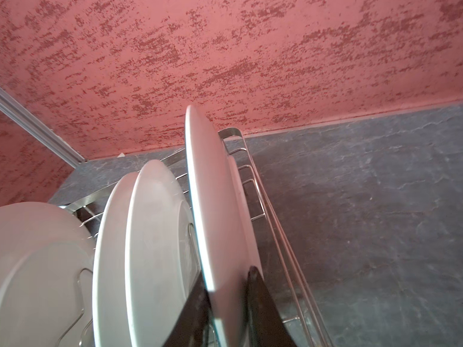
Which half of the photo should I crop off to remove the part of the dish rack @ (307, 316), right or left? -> right
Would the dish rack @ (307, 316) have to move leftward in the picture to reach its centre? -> yes
